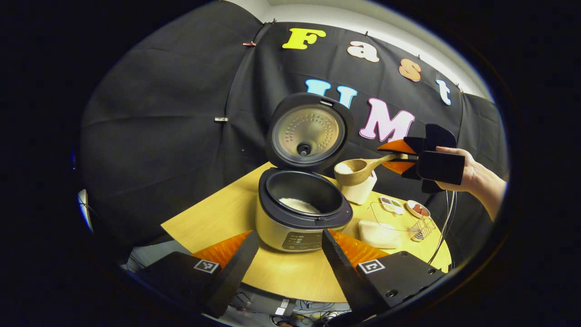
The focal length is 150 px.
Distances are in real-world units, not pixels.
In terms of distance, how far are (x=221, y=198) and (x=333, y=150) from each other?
402 mm

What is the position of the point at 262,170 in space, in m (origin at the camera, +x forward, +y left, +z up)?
(0.732, 0.143, -0.024)

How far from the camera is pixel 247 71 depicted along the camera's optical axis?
30.80 inches

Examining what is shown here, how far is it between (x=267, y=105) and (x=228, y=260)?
931 mm

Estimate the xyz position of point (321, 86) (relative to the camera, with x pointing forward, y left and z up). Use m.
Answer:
(0.769, -0.195, 0.571)

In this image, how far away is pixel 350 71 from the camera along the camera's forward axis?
688 mm

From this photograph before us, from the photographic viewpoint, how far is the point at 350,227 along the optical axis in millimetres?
449

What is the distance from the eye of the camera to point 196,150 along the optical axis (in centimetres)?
73.3

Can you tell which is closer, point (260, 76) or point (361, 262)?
point (361, 262)

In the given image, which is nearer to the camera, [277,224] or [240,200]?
[277,224]

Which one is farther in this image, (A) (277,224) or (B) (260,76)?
(B) (260,76)

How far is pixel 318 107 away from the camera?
1.048 feet

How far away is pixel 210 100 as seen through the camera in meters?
0.691

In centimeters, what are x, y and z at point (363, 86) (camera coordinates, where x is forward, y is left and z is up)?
(70.3, -46.5, 57.8)

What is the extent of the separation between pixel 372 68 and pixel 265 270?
123.5cm

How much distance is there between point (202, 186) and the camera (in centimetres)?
86.2

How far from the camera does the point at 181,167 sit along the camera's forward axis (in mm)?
659

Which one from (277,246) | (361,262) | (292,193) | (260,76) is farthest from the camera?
(260,76)

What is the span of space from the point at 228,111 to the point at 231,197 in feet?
2.289

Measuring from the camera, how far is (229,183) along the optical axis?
97.9cm

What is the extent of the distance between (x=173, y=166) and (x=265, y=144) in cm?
61.2

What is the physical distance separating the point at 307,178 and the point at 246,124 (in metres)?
0.665

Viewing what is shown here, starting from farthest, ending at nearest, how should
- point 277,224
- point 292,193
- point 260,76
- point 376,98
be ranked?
point 260,76, point 376,98, point 292,193, point 277,224
